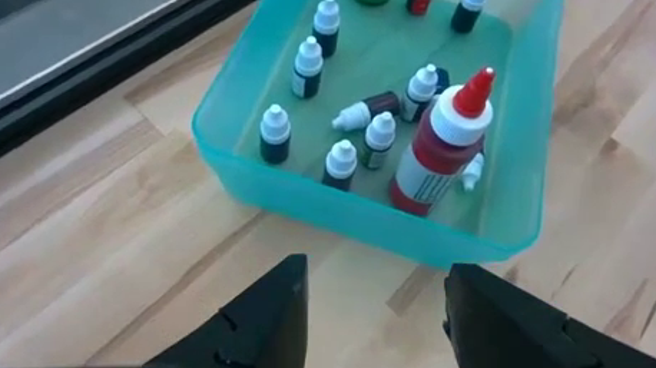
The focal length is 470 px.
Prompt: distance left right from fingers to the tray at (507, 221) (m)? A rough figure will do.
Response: Right: 0.09 meters.

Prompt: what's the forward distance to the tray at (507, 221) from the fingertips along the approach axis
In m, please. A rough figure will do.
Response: 0.15 meters.

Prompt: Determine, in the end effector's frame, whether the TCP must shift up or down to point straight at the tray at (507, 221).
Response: Down.

